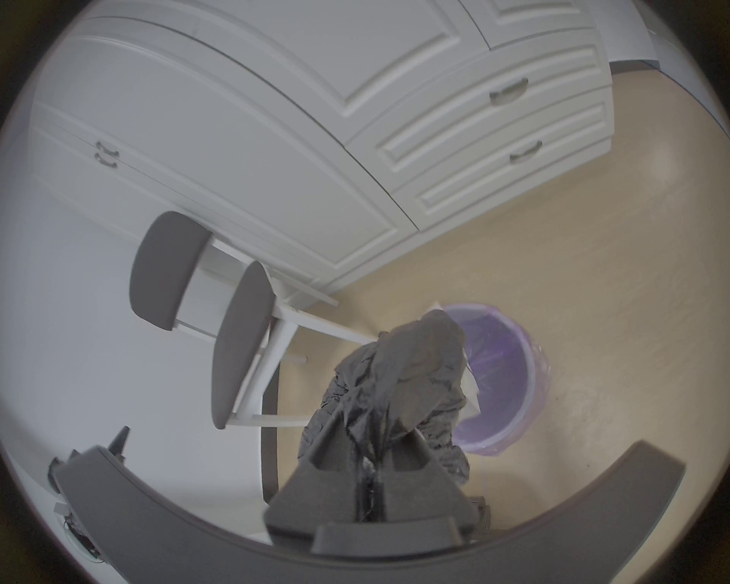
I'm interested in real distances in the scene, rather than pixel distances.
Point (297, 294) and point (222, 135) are 0.695 metres apart.
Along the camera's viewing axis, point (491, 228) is 0.544 metres out.
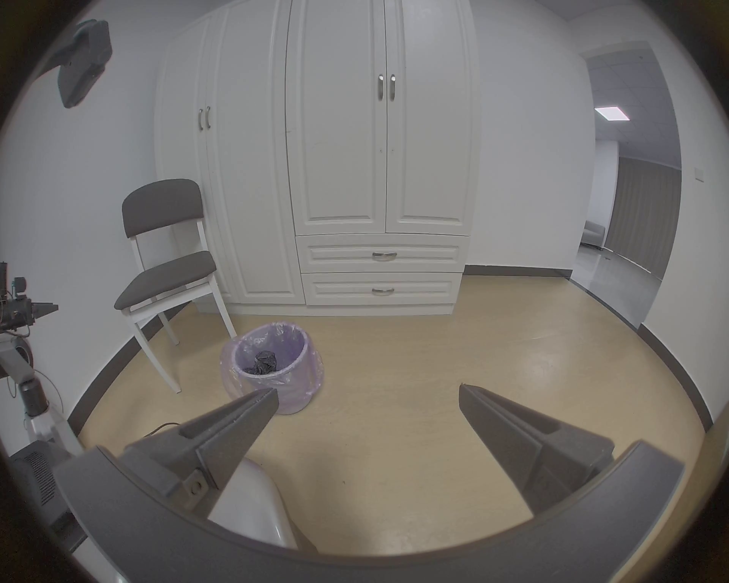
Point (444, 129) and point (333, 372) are 1.056 metres apart.
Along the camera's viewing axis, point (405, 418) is 0.558 metres out.
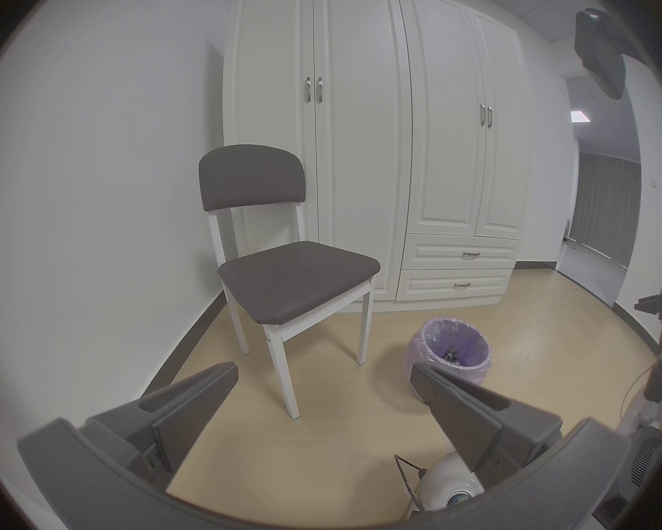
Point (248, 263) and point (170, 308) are 0.459 metres apart.
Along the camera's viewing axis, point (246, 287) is 0.411 metres out.
